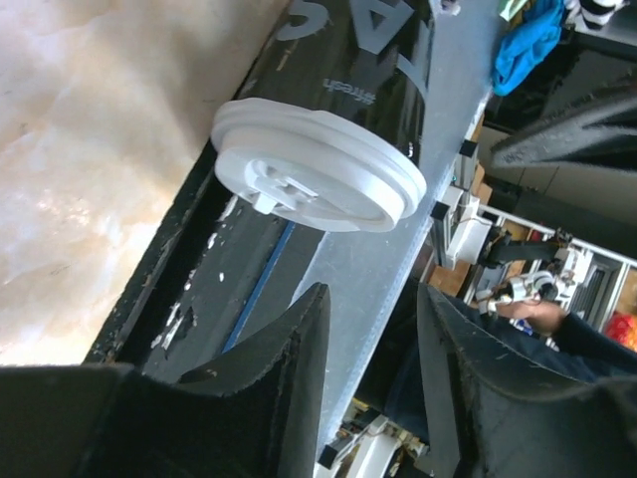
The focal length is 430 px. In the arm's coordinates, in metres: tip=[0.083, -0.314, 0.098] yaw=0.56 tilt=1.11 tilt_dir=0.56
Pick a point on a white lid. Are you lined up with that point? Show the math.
White lid: pixel (317, 171)
Going straight down, the gripper lands at: (172, 210)
Error right in the image ≈ 0.020 m
Error up in the image ≈ 0.029 m
Image right, in the arm's axes = (cos(yaw), sin(yaw)) = (cos(0.56), sin(0.56)) = (0.847, 0.531)
Image up, in the arm's axes = (-sin(yaw), cos(yaw)) = (-0.531, 0.847)
Move = error right × image right + error up × image up = 0.020 × (0.847, 0.531) + 0.029 × (-0.531, 0.847) = (0.002, 0.035) m
Target = tip + move = (0.083, -0.314) + (0.002, 0.035) = (0.085, -0.279) m
Distance to move = √(0.002² + 0.035²) = 0.035 m
Lined up (within 0.02 m)? 0.035 ≥ 0.02, so no
